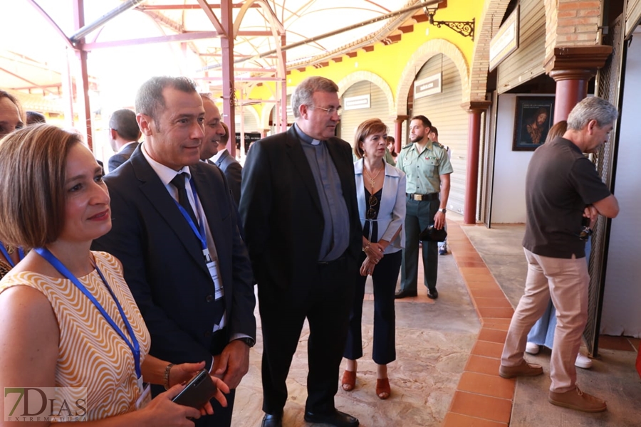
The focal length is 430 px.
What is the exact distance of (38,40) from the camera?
5883 millimetres

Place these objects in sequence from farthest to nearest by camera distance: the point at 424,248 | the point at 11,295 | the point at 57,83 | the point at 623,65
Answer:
the point at 57,83 → the point at 424,248 → the point at 623,65 → the point at 11,295

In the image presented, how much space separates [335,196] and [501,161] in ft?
21.6

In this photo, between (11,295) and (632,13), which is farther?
(632,13)

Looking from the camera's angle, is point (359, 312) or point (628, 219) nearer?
point (359, 312)

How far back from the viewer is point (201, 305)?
140 centimetres

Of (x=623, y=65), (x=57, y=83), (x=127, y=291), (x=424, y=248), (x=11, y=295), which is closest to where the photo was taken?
(x=11, y=295)

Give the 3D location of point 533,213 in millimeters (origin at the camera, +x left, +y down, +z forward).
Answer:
(-1235, 2, 2477)

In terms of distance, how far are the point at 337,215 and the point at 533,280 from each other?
1343 millimetres

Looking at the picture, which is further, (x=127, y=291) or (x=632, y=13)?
(x=632, y=13)

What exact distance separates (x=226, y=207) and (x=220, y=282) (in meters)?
0.29

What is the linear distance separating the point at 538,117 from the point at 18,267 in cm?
835

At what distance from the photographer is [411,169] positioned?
459 cm

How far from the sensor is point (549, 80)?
7.14m

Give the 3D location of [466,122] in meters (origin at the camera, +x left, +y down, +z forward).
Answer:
(-3.02, -1.88, 8.84)

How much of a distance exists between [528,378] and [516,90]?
20.2 ft

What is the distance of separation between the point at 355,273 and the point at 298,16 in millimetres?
11473

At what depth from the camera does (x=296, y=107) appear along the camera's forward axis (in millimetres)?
2162

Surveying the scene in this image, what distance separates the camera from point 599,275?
9.70 feet

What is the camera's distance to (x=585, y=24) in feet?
10.4

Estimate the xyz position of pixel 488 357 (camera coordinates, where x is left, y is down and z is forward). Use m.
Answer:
(-1.19, 1.02, 3.02)

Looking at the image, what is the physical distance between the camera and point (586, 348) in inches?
121

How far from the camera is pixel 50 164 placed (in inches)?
35.5
